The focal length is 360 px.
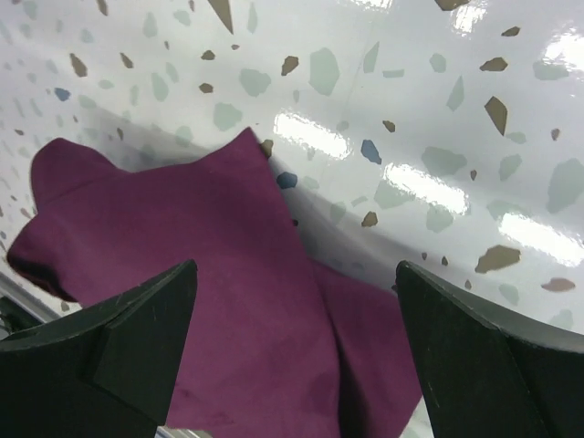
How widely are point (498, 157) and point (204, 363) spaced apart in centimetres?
20.6

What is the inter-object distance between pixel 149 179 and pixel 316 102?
118 mm

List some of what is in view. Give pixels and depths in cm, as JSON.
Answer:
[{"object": "pack", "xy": [210, 274], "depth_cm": 21.1}]

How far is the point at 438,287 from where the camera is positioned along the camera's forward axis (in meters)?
0.108

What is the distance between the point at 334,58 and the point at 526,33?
0.088m

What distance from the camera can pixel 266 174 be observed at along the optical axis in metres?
0.230

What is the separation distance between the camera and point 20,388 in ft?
0.182

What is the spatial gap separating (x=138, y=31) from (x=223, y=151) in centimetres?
9.9

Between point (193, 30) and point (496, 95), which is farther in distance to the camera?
point (193, 30)

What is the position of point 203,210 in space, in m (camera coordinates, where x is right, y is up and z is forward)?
(-0.059, 0.009, 0.219)

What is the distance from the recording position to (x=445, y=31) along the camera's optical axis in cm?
16.4

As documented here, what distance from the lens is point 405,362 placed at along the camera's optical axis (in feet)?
0.592

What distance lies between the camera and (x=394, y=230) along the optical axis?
21.8cm

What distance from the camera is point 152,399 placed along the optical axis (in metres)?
0.104

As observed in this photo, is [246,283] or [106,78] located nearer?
[246,283]

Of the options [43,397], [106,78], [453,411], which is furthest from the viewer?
[106,78]

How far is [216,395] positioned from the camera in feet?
0.761

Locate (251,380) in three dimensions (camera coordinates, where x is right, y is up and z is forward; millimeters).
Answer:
(-29, -94, 215)
